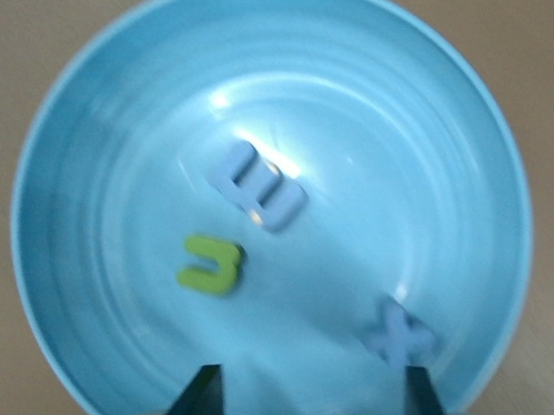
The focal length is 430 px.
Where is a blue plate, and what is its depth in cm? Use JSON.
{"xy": [114, 133], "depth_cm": 17.1}
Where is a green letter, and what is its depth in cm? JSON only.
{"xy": [228, 269], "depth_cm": 17.8}
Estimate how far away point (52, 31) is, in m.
0.181
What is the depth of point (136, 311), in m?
0.181
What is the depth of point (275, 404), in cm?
18.4
